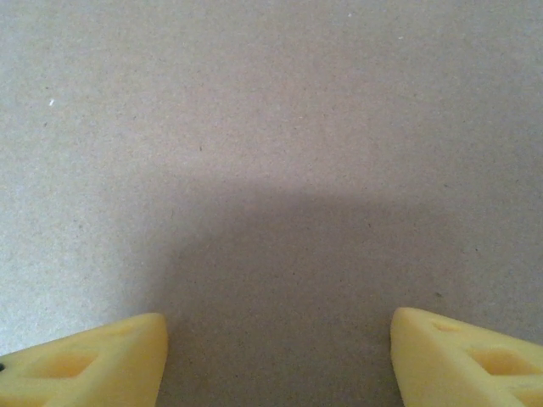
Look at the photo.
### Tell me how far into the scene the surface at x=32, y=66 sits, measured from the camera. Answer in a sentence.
The picture puts the surface at x=32, y=66 at a depth of 12.4 cm.

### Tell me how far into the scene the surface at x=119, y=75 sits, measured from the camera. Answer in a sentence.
The picture puts the surface at x=119, y=75 at a depth of 12.0 cm.

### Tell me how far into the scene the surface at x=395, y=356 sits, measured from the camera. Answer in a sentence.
The picture puts the surface at x=395, y=356 at a depth of 9.0 cm.

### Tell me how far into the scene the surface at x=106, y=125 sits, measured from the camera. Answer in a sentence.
The picture puts the surface at x=106, y=125 at a depth of 11.6 cm.

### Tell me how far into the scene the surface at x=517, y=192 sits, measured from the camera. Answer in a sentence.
The picture puts the surface at x=517, y=192 at a depth of 9.8 cm.

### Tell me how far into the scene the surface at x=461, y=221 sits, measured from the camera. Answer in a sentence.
The picture puts the surface at x=461, y=221 at a depth of 9.8 cm.

